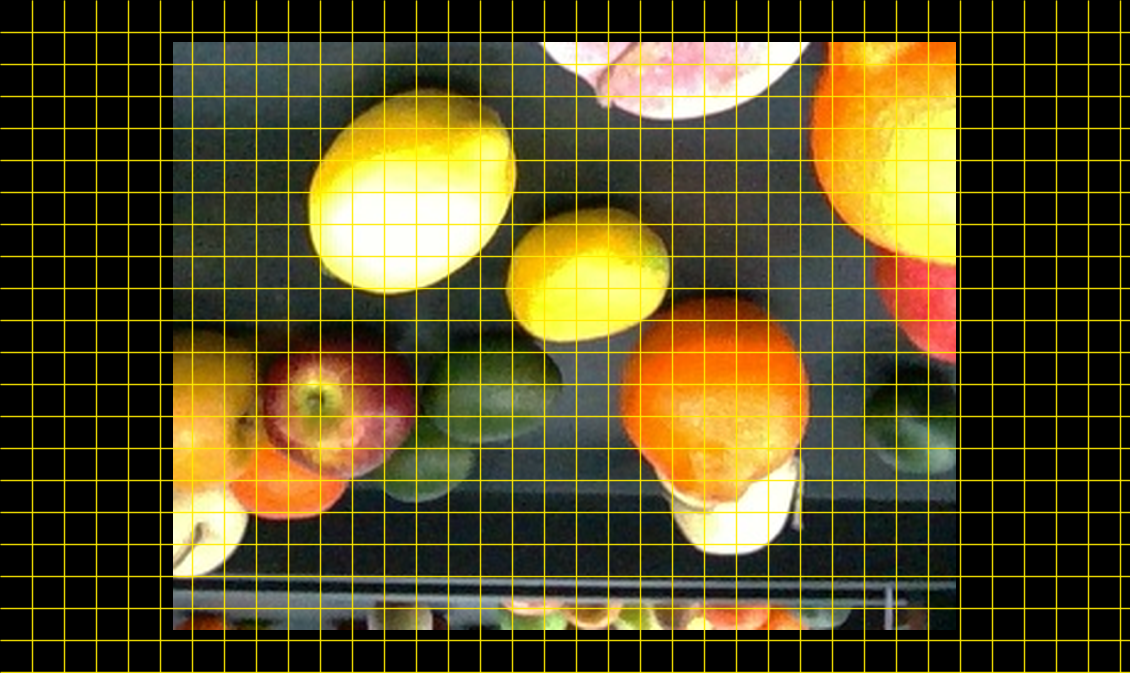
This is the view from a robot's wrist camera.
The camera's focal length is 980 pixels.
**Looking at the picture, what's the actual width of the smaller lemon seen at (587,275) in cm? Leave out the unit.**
8

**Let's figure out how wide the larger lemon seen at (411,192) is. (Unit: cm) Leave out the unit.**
9

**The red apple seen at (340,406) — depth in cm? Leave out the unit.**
53

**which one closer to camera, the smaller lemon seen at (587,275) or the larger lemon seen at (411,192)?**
larger lemon

